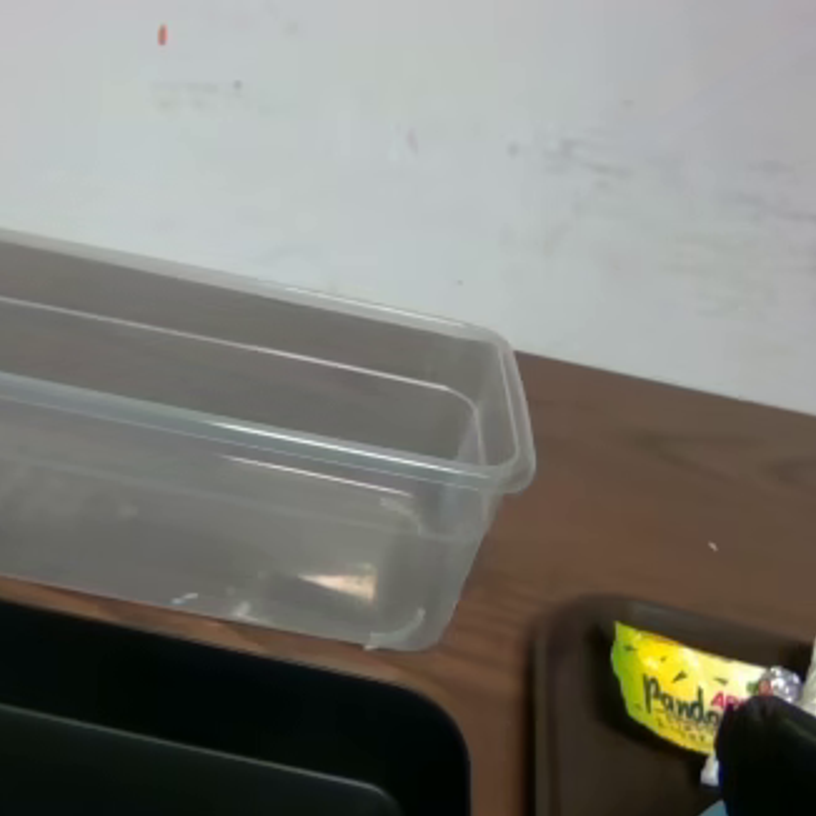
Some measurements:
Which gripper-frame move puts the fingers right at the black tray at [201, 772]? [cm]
4.7 cm to the left, 14.1 cm down, 12.3 cm forward
